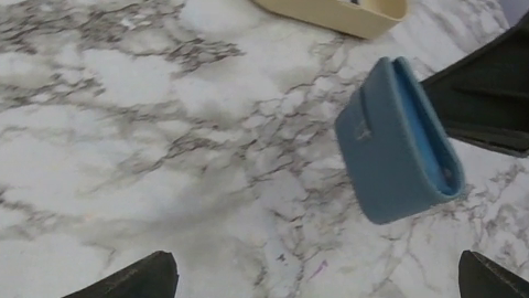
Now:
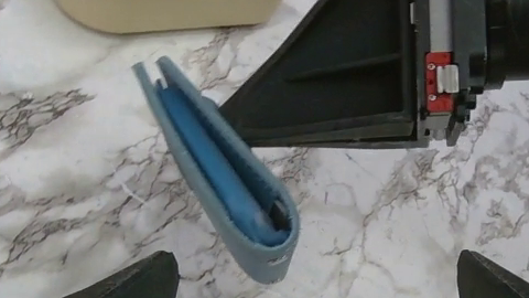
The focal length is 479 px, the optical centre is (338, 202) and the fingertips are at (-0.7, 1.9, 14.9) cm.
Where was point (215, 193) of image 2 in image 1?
[416, 143]
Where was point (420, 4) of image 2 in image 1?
out of view
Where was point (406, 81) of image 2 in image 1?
out of view
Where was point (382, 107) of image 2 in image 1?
[517, 127]
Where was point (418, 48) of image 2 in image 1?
out of view
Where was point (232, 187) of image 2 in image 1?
[424, 144]
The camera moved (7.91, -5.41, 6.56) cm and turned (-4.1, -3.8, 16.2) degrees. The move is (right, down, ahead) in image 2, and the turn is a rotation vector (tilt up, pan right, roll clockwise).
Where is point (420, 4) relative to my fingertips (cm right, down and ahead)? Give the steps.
Same point in image 1: out of view, so can't triangulate
Estimated depth ≈ 15.7 cm
Right of the camera = (x − centre x) × depth / focal length = (420 − 338) × 15.7 / 479 = 2.7 cm
Down from the camera = (y − centre y) × depth / focal length = (4 − 202) × 15.7 / 479 = -6.5 cm
From the fingertips = (right, down, depth) − fingertips = (2.7, -6.5, 15.7) − (-0.7, 1.9, 14.9) = (3.4, -8.4, 0.8) cm
If I closed now, would that point be between the fingertips? no
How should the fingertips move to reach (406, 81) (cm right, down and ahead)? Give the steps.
Same point in image 1: out of view, so can't triangulate
Estimated depth ≈ 16.3 cm
Right of the camera = (x − centre x) × depth / focal length = (406 − 338) × 16.3 / 479 = 2.3 cm
Down from the camera = (y − centre y) × depth / focal length = (81 − 202) × 16.3 / 479 = -4.1 cm
From the fingertips = (right, down, depth) − fingertips = (2.3, -4.1, 16.3) − (-0.7, 1.9, 14.9) = (3.0, -6.0, 1.4) cm
If I closed now, would that point be between the fingertips? no
